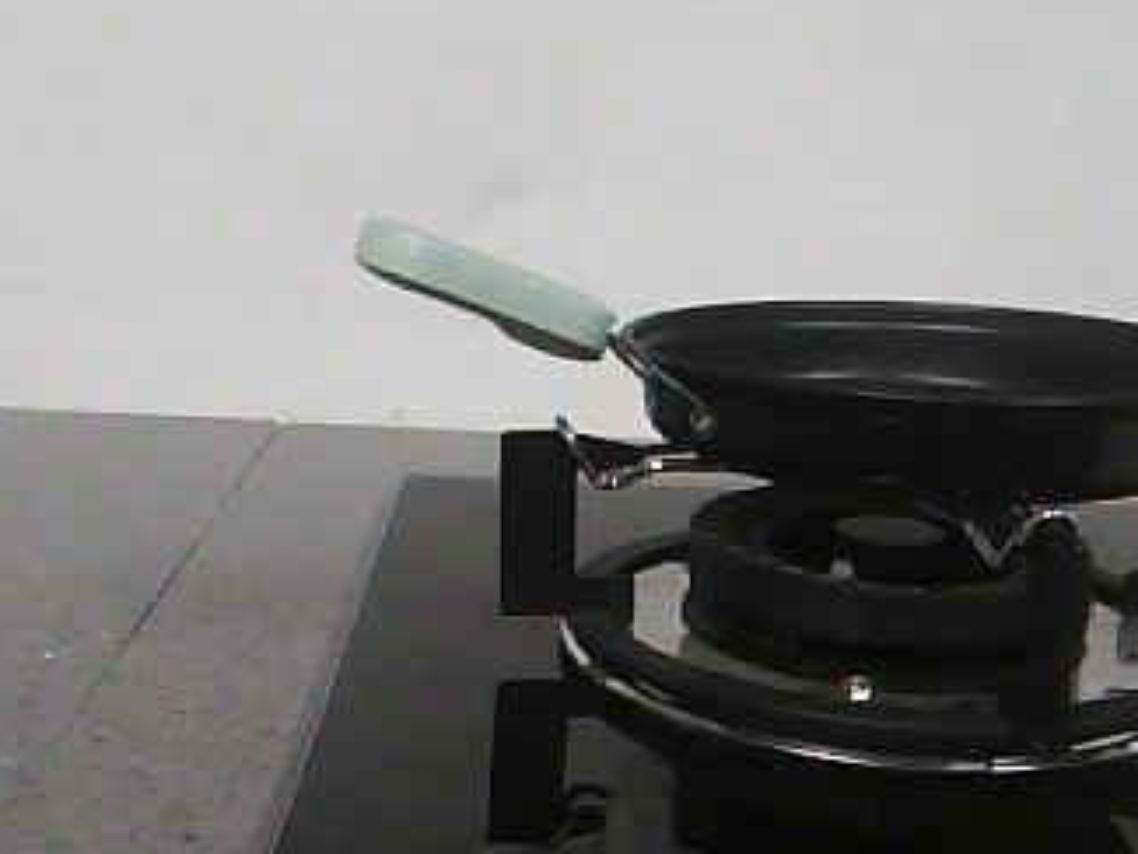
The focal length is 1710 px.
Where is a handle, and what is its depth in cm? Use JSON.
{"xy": [540, 309], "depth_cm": 37.1}
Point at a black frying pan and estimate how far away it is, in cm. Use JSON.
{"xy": [859, 421], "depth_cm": 36.7}
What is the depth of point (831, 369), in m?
0.505
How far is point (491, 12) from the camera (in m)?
0.674
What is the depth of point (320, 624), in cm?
48.7
